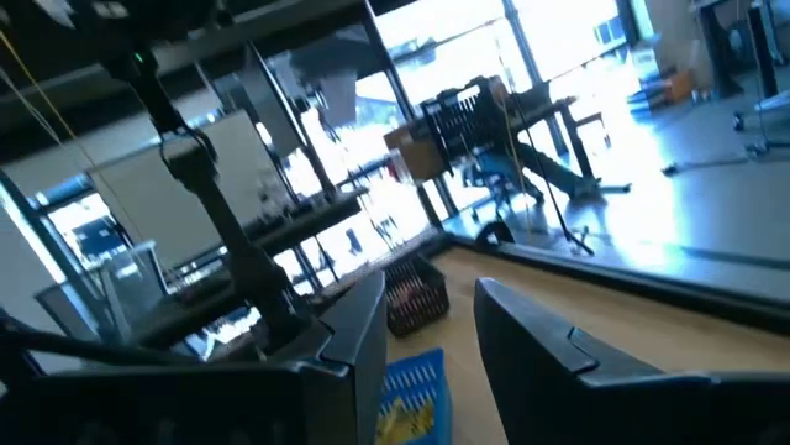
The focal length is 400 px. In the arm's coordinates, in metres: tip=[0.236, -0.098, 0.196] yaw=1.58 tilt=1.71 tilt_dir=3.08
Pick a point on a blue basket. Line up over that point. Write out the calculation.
Blue basket: pixel (415, 381)
Where the gripper would land: below the picture
Offset right in the picture ≈ -0.073 m
Offset up in the picture ≈ 0.249 m
Picture right, in the arm's axes = (cos(yaw), sin(yaw)) = (cos(1.58), sin(1.58)) = (-0.009, 1.000)
Picture up, in the arm's axes = (-sin(yaw), cos(yaw)) = (-1.000, -0.009)
Move = offset right × picture right + offset up × picture up = -0.073 × (-0.009, 1.000) + 0.249 × (-1.000, -0.009) = (-0.248, -0.075) m
Goal = tip + move = (0.236, -0.098) + (-0.248, -0.075) = (-0.012, -0.173) m
Length of the move = √((-0.248)² + (-0.075)²) = 0.259 m
Lined up already (within 0.02 m)? 0.259 ≥ 0.02, so no
